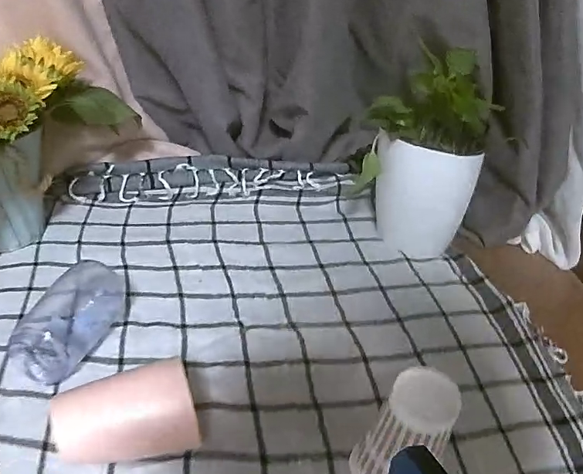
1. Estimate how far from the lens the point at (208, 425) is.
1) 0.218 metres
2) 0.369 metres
2
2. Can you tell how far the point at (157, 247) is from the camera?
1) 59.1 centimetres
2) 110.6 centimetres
1
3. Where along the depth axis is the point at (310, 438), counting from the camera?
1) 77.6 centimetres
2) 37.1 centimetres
2
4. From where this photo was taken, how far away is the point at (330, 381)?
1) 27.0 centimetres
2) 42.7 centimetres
2
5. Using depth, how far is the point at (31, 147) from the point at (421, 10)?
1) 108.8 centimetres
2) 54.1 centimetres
2
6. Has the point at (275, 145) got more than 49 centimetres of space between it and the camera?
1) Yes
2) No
1
